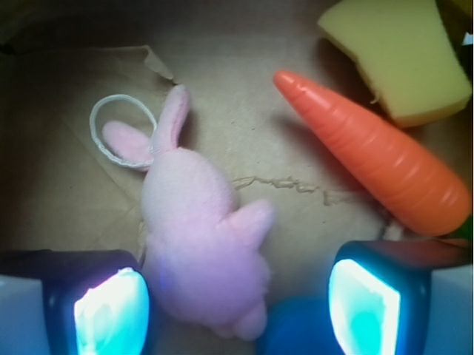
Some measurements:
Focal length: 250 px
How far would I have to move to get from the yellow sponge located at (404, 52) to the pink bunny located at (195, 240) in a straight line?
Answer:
about 0.095 meters
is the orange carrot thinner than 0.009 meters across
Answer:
no
